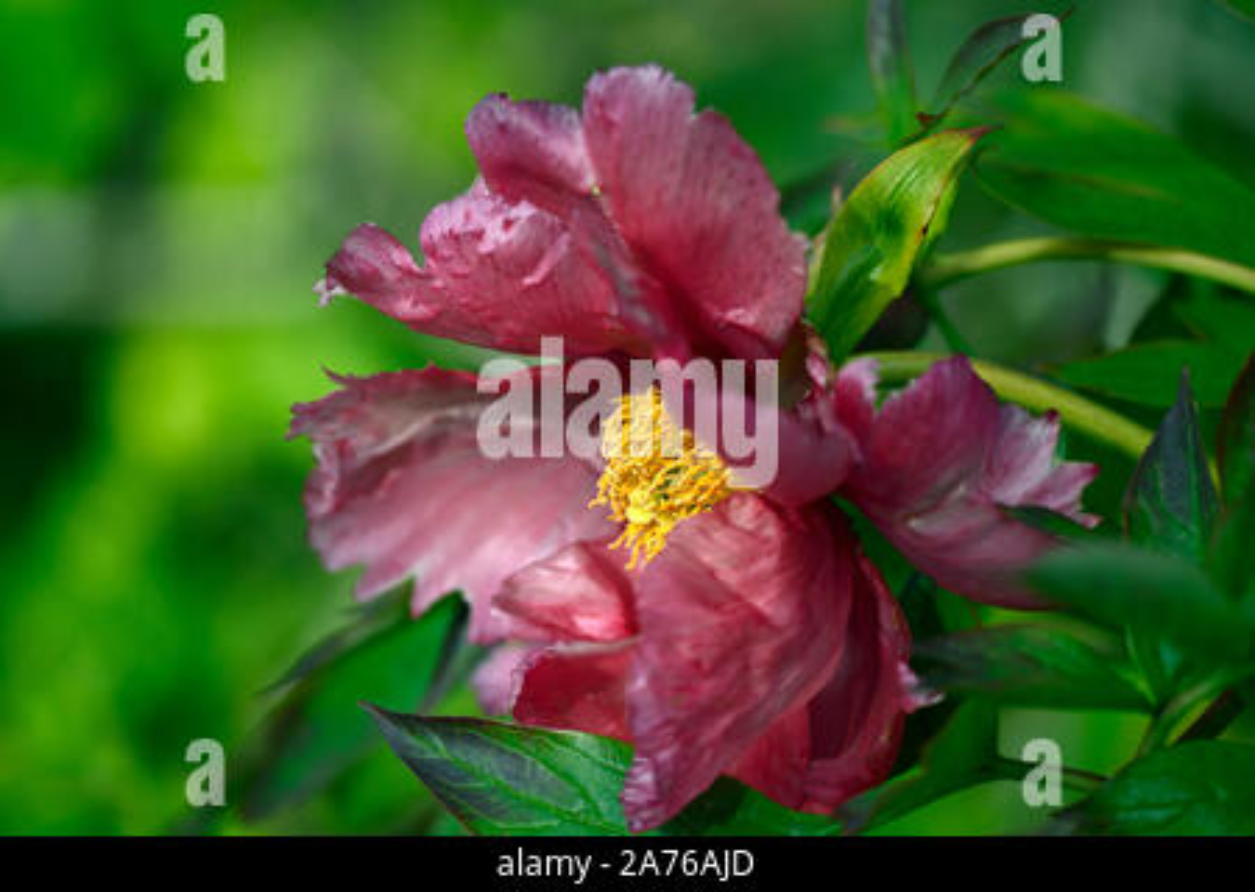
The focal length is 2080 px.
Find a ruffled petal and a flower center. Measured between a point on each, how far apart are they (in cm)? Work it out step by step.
Ruffled petal: at (729, 645), depth ≈ 37.1 cm
Flower center: at (653, 475), depth ≈ 41.0 cm
Difference across the image ≈ 3.3 cm
Depth difference = 41.0 - 37.1 = 3.9 cm
Distance = √(difference across the image² + depth difference²) = √(3.3² + 3.9²) = 5.1 cm
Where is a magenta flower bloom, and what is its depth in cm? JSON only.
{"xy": [679, 542], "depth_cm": 38.4}
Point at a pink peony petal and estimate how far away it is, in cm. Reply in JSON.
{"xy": [433, 491], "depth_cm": 44.2}
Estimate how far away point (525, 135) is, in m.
0.383
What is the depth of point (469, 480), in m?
0.438
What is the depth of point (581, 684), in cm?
38.8
